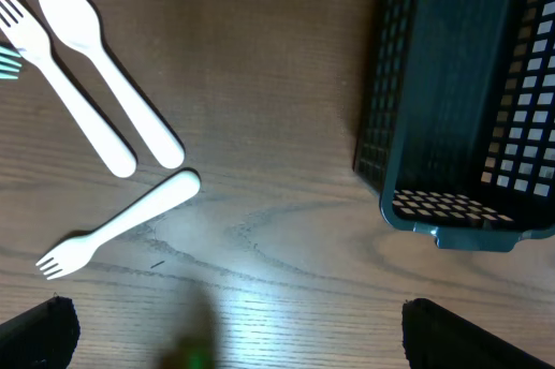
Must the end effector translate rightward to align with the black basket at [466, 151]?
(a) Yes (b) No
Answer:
a
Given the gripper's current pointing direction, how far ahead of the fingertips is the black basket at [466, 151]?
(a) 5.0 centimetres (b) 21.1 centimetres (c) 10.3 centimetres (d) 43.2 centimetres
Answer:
b
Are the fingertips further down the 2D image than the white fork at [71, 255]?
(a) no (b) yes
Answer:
b
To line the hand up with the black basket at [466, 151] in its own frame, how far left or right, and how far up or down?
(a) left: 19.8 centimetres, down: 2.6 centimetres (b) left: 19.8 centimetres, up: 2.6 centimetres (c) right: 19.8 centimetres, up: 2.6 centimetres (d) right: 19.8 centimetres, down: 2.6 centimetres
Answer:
d
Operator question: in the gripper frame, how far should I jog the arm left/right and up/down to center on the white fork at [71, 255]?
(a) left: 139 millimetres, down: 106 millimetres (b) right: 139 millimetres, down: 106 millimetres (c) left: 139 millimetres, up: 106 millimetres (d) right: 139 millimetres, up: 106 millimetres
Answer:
a
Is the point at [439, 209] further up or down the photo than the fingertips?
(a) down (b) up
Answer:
b
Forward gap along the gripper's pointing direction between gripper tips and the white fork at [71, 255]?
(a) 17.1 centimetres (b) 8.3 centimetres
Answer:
a
